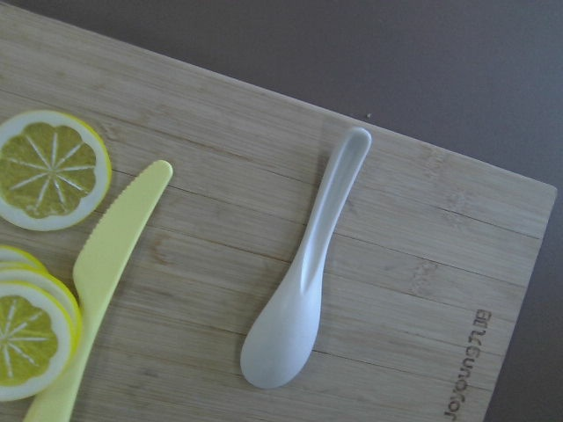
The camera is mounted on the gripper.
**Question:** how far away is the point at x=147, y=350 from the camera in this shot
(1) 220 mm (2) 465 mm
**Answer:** (1) 220 mm

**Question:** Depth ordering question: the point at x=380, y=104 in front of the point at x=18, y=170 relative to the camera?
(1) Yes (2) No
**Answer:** (2) No

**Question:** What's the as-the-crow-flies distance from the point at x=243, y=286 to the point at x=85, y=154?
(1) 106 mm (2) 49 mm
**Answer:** (1) 106 mm

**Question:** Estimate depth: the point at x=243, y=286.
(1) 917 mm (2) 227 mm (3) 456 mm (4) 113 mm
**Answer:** (2) 227 mm

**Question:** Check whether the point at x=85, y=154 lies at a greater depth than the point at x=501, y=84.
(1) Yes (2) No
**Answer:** (2) No

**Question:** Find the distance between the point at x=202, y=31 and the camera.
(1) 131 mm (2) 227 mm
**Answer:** (2) 227 mm

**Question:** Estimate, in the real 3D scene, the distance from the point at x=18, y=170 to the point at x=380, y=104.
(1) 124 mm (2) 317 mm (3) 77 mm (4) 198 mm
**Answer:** (4) 198 mm

